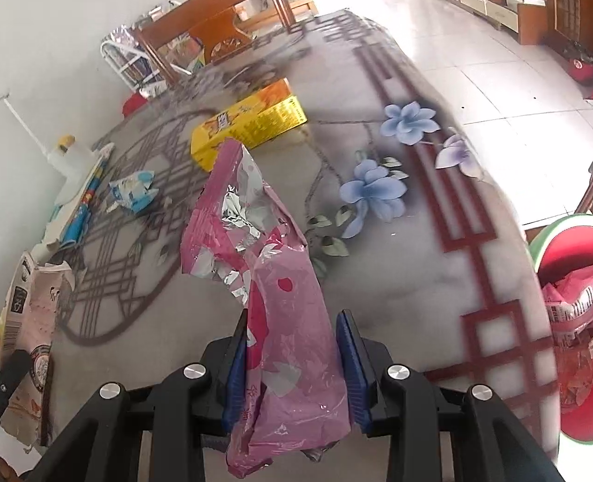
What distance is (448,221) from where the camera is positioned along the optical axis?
180mm

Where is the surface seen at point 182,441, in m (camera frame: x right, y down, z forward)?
(-0.025, 0.044, 0.048)

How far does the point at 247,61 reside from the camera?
49.5 cm

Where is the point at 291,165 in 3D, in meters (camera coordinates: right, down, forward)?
(-0.005, -0.073, 0.271)

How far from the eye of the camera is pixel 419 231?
0.186 metres

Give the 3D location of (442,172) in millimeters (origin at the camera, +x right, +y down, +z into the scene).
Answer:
(115, -54, 200)

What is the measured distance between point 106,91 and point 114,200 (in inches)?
32.03

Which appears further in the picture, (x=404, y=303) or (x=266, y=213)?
(x=404, y=303)

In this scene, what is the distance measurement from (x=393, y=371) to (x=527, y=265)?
0.144 m

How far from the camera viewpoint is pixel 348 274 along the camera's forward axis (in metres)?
0.193

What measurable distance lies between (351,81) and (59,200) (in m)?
0.724

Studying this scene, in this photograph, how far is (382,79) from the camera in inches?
11.48

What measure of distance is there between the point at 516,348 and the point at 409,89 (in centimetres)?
27.0

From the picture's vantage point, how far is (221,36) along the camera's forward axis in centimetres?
59.2

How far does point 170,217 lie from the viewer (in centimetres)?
31.3

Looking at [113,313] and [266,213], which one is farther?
[113,313]

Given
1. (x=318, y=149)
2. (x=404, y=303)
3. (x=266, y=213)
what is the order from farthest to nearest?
(x=318, y=149), (x=404, y=303), (x=266, y=213)

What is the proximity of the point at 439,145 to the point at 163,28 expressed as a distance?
29.67 inches

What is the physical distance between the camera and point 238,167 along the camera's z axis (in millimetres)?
130

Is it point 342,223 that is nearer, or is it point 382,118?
point 342,223

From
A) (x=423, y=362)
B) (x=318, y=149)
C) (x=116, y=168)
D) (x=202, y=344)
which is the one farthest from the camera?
(x=116, y=168)

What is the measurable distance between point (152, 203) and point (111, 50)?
1.038m

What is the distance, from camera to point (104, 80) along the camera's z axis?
83.1 cm
